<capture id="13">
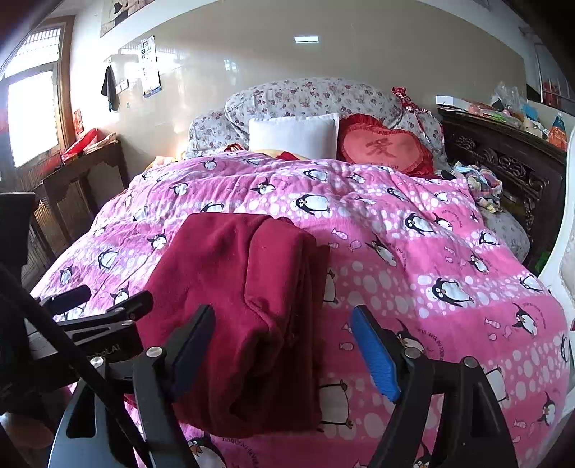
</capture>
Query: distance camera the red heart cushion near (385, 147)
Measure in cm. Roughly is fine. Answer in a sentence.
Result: The distance from the camera to the red heart cushion near (385, 147) is 76 cm.
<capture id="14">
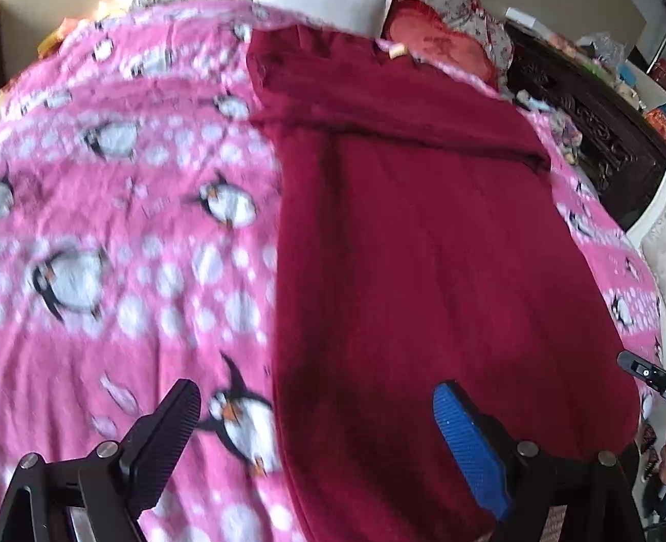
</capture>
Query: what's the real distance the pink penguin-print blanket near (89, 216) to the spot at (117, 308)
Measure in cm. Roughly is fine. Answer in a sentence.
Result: distance from the pink penguin-print blanket near (89, 216) to the spot at (117, 308) is roughly 7 cm
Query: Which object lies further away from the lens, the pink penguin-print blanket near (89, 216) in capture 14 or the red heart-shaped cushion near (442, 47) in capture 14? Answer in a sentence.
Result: Between the pink penguin-print blanket near (89, 216) in capture 14 and the red heart-shaped cushion near (442, 47) in capture 14, the greater distance from the camera belongs to the red heart-shaped cushion.
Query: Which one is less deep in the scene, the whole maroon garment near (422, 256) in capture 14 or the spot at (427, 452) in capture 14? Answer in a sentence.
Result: Of the two, the whole maroon garment near (422, 256) in capture 14 and the spot at (427, 452) in capture 14, the one nearest the camera is the spot at (427, 452) in capture 14.
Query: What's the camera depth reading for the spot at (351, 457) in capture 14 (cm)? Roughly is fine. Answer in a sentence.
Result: Seen from the camera, the spot at (351, 457) in capture 14 lies at a depth of 13 cm.
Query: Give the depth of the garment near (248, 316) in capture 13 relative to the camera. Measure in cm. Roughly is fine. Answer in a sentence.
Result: The z-distance from the camera to the garment near (248, 316) in capture 13 is 16 cm.
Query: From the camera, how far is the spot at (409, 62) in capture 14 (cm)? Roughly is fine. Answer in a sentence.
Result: The spot at (409, 62) in capture 14 has a depth from the camera of 35 cm.
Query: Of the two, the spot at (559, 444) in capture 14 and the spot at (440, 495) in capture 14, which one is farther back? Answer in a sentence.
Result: For the spot at (559, 444) in capture 14 versus the spot at (440, 495) in capture 14, the deeper object is the spot at (559, 444) in capture 14.
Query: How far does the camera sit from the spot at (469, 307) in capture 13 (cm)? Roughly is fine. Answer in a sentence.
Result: Seen from the camera, the spot at (469, 307) in capture 13 lies at a depth of 19 cm.
